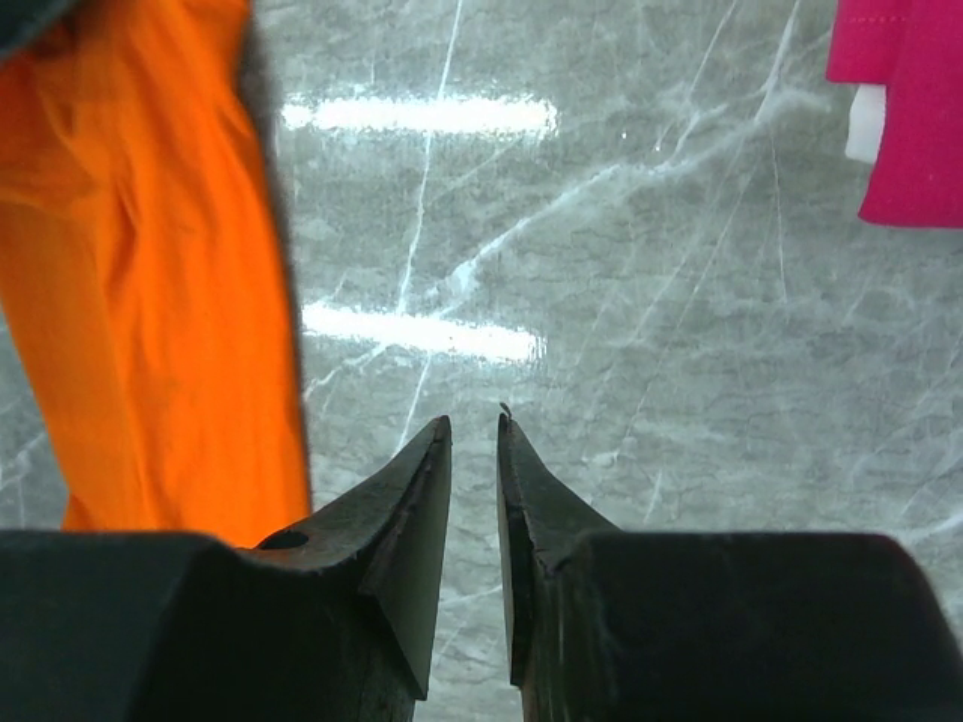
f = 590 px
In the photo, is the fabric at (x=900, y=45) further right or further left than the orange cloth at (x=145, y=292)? Right
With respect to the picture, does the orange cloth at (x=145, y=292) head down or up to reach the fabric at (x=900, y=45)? Up
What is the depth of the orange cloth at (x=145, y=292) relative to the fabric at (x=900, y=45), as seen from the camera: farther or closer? Farther
